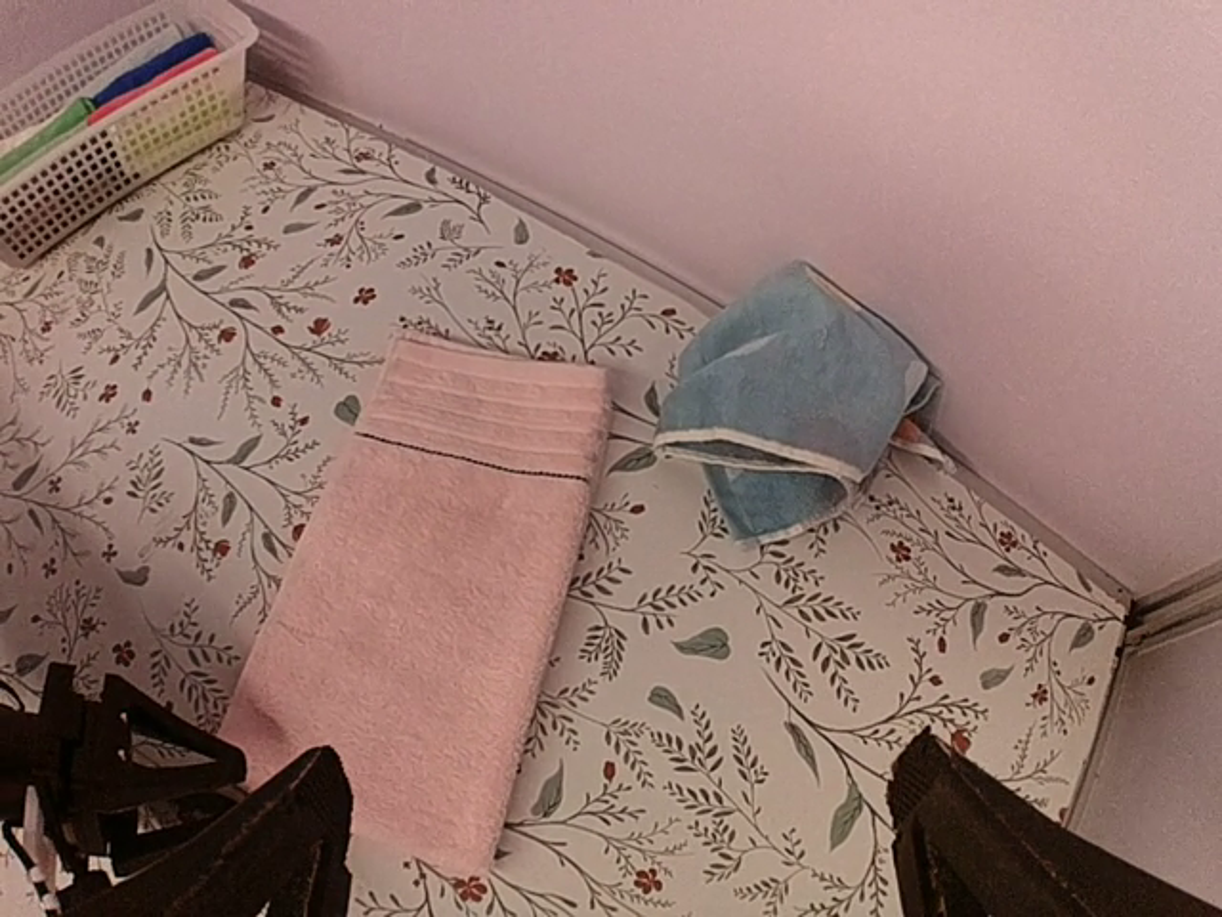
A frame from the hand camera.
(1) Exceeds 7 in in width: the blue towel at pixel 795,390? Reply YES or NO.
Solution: NO
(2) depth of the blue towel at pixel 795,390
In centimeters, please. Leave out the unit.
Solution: 35.1
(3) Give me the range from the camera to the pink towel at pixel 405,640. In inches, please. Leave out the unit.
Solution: 13.0
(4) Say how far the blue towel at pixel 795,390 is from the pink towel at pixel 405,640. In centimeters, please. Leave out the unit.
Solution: 25.3
